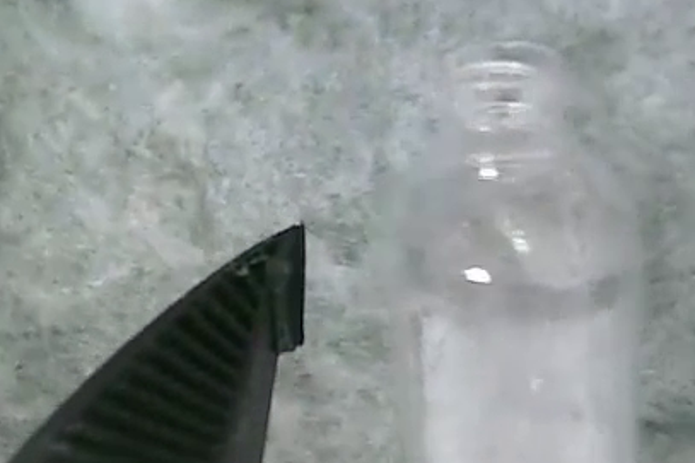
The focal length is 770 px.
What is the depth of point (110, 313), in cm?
16.8
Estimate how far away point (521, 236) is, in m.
0.15
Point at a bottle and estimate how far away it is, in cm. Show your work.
Position in the image: (514, 252)
Endpoints: (393, 293), (637, 293)
Size in pixels = 637 − 393 = 244 px
Actual size ≈ 4.9 cm
Depth = focal length × actual size / size in pixels = 770 × 4.9 / 244 = 15.5 cm
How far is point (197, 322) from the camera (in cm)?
10.8
